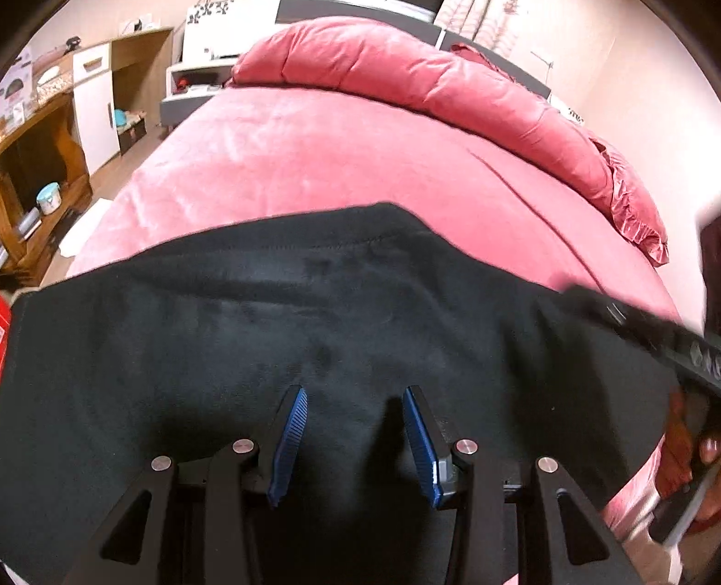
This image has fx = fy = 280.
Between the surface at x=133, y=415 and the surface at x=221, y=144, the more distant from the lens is the surface at x=221, y=144.
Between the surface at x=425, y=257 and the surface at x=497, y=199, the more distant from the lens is the surface at x=497, y=199.
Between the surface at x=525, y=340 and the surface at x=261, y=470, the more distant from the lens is the surface at x=525, y=340.
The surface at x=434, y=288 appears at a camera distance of 16.8 cm.
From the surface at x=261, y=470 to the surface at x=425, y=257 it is 15.2 cm.
